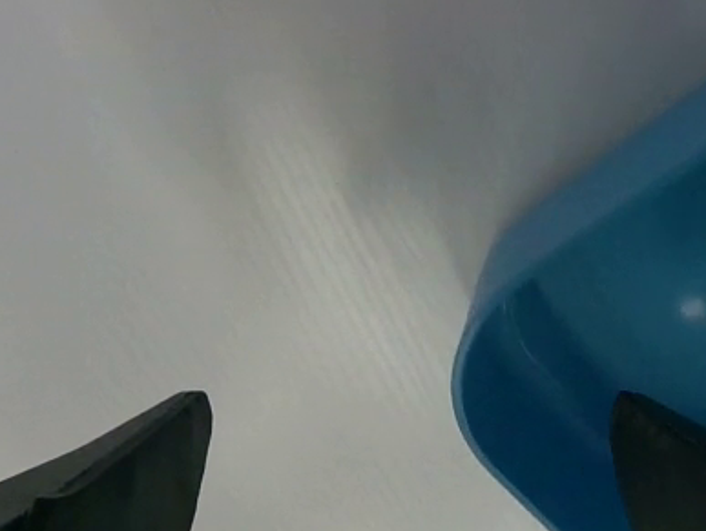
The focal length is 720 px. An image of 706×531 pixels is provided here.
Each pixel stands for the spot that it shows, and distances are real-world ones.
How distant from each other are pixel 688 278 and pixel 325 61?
104mm

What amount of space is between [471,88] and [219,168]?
0.228ft

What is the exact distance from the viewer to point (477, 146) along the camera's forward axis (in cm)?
17.3

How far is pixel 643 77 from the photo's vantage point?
0.156 metres

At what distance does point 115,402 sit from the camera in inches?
9.62

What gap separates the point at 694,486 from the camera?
10.1cm

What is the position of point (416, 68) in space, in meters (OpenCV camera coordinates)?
(0.015, -0.045, 0.168)

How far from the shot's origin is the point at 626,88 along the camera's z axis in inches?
6.20

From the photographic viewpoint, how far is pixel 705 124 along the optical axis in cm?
14.8

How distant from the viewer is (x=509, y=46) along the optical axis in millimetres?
160

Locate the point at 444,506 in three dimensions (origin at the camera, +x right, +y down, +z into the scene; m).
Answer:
(0.030, 0.080, 0.230)

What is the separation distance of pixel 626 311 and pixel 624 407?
49 millimetres

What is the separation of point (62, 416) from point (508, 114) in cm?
18.5

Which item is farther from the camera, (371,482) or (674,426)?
(371,482)

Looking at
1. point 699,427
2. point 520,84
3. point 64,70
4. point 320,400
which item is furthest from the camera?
point 320,400

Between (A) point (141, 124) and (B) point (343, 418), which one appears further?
(B) point (343, 418)

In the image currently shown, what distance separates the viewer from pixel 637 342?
18.4 centimetres

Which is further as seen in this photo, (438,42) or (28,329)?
(28,329)

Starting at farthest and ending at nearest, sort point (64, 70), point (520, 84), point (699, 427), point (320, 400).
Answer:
point (320, 400) > point (64, 70) > point (520, 84) > point (699, 427)

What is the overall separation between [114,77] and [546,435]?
0.145 m

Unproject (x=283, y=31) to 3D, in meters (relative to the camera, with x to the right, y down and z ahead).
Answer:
(-0.016, -0.054, 0.173)

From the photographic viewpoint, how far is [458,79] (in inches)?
6.56

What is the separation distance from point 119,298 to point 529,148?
0.427 feet
